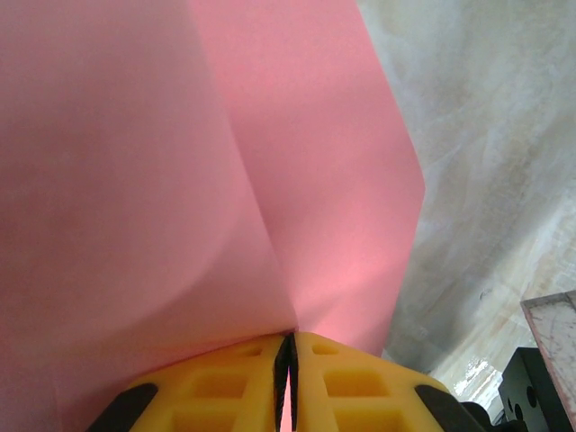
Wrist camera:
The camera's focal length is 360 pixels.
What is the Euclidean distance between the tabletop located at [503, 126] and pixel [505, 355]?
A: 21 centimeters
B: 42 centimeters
A: 21 centimeters
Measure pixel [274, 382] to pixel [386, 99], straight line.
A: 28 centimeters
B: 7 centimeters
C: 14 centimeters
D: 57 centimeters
B: 7 centimeters
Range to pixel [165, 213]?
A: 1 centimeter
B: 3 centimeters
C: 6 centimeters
C: 6 centimeters
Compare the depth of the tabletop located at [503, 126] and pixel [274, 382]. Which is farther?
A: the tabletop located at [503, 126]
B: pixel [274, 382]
A: the tabletop located at [503, 126]
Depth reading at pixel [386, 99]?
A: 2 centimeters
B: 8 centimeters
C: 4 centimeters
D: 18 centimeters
B: 8 centimeters
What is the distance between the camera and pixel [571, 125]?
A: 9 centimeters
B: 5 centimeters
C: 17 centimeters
C: 17 centimeters
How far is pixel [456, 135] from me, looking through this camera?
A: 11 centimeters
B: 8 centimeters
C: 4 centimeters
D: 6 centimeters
A: 11 centimeters
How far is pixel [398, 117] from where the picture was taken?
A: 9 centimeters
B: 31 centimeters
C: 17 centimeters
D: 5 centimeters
A: 9 centimeters
